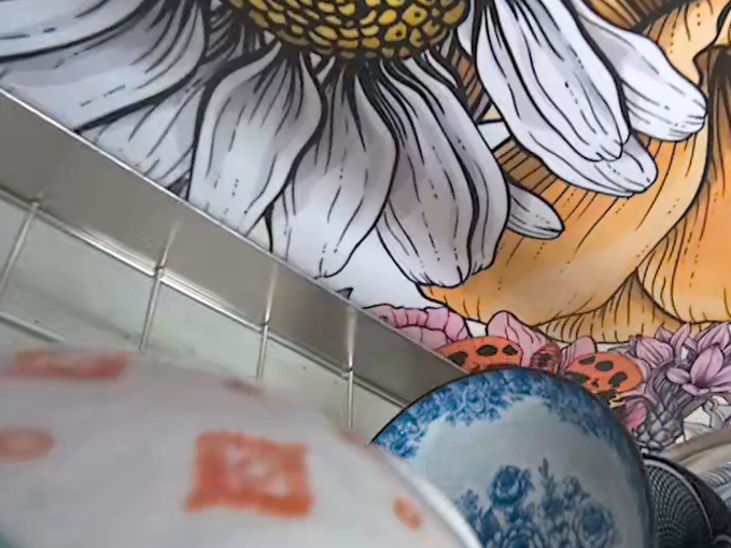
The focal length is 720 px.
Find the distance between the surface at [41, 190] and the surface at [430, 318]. about 20.8 cm
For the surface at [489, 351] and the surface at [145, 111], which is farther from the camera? the surface at [489, 351]
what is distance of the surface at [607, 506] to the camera about 22.6 cm
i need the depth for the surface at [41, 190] about 23.6 cm
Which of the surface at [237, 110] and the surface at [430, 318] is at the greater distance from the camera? the surface at [430, 318]
